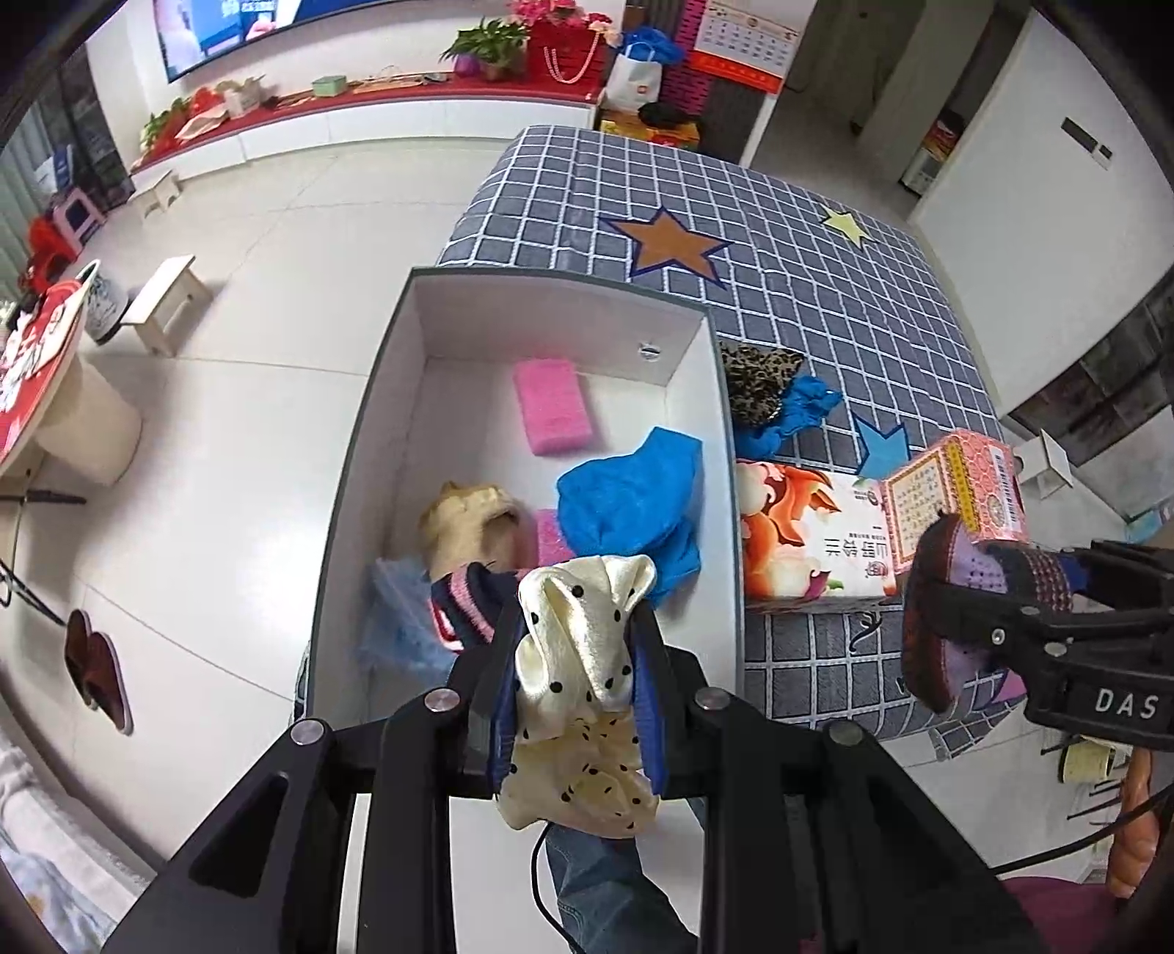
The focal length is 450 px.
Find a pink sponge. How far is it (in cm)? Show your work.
Location: (551, 404)
Endpoints: (521, 413), (584, 398)
Size in pixels = √((584 - 521)² + (413 - 398)²) = 65 px
Actual size ≈ 4.7 cm
Distance from the camera = focal length · actual size / size in pixels = 450 · 4.7 / 65 = 32.5 cm
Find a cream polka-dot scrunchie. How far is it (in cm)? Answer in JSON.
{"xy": [580, 683], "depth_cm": 8.8}
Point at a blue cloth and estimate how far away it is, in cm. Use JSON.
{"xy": [632, 507], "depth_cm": 25.5}
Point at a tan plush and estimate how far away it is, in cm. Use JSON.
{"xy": [470, 522], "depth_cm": 24.9}
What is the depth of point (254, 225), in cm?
114.2
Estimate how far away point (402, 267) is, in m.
1.09
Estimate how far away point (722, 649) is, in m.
0.21
